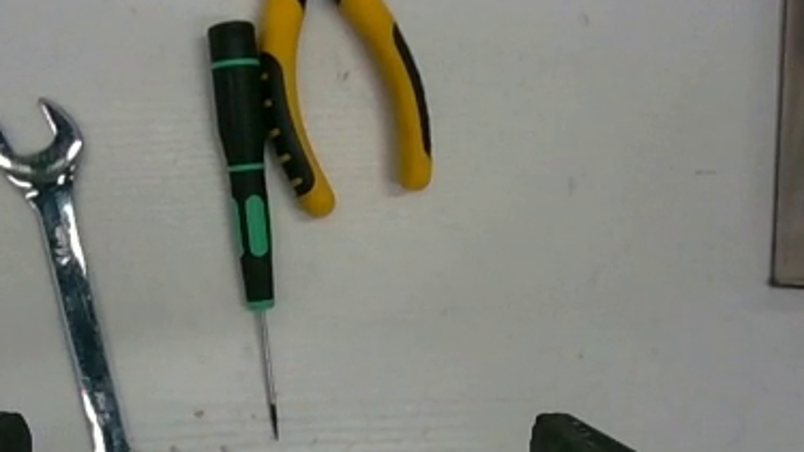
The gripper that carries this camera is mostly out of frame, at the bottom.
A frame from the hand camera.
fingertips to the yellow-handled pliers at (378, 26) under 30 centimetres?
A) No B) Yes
B) Yes
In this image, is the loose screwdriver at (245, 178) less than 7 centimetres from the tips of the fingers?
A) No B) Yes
A) No
